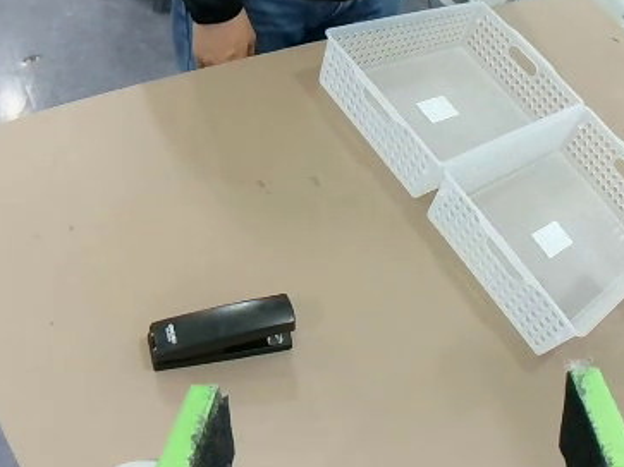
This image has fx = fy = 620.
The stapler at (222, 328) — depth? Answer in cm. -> 46.6
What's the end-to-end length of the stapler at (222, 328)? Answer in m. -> 0.116
